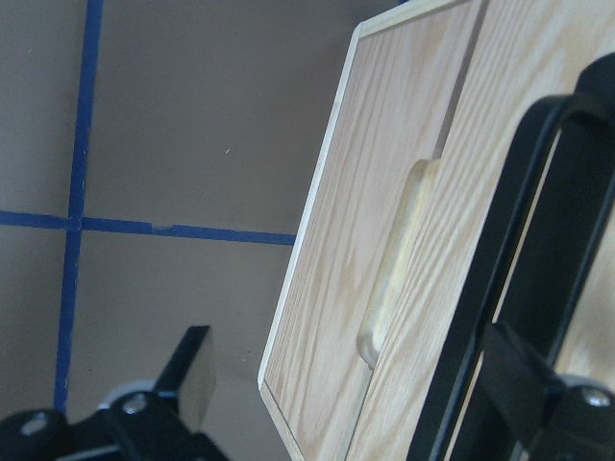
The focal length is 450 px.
How much distance separates the camera from the surface at (x=476, y=313)? Answer: The range from the camera to the surface at (x=476, y=313) is 16.0cm.
Tell me the distance from the viewpoint to the surface at (x=303, y=360). Answer: Seen from the camera, the surface at (x=303, y=360) lies at a depth of 34.1cm.
What is the depth value of the surface at (x=400, y=249)? Answer: Judging by eye, the surface at (x=400, y=249) is 25.8cm from the camera.
Which is at a greater distance from the camera, the surface at (x=171, y=114) or the surface at (x=452, y=139)? Answer: When the surface at (x=171, y=114) and the surface at (x=452, y=139) are compared by camera distance, the farther is the surface at (x=171, y=114).
